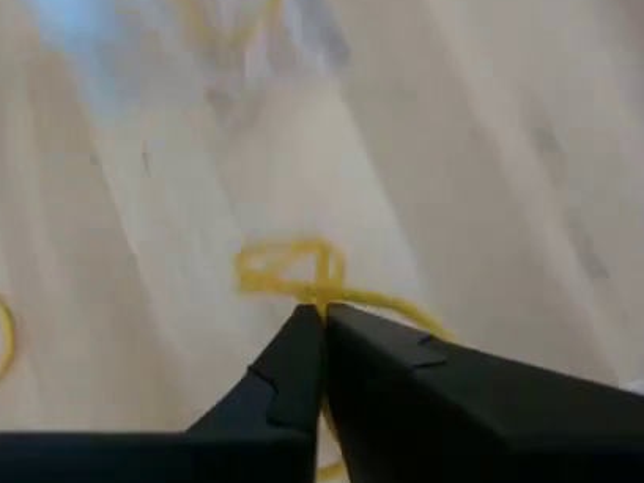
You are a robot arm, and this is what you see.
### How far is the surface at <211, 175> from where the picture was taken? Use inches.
About 7.1 inches.

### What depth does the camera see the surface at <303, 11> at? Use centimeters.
About 19.5 centimeters.

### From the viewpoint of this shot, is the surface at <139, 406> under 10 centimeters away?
No.

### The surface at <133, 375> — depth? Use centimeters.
About 16.7 centimeters.

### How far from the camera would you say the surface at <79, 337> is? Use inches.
About 6.6 inches.

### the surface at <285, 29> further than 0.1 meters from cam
Yes.

